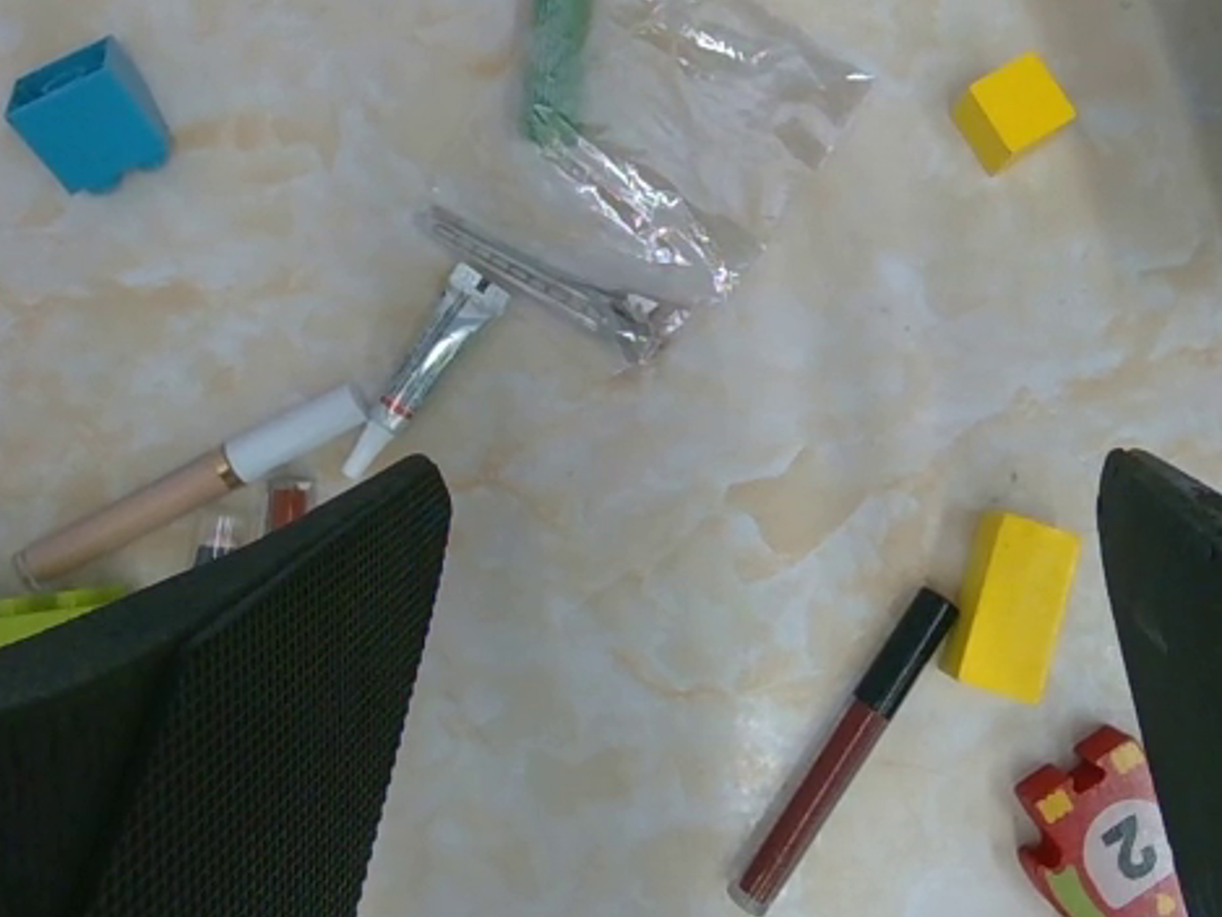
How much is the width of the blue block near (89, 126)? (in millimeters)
Edge to edge, the blue block near (89, 126) spans 36 mm.
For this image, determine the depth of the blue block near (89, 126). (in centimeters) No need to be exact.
The blue block near (89, 126) is at a depth of 33 cm.
